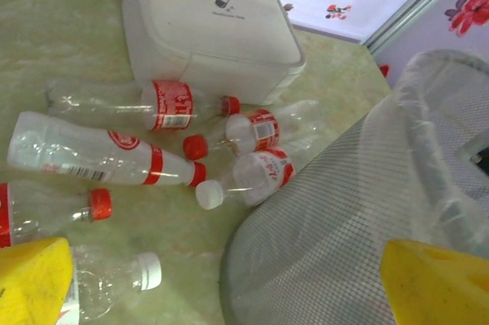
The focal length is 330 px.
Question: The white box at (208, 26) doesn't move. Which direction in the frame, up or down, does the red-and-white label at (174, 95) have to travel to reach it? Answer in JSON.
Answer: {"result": "up"}

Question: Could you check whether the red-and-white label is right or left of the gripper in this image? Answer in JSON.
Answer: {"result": "left"}

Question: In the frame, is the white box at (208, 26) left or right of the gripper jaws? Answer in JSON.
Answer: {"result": "left"}

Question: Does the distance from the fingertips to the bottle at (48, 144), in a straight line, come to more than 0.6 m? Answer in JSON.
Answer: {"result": false}

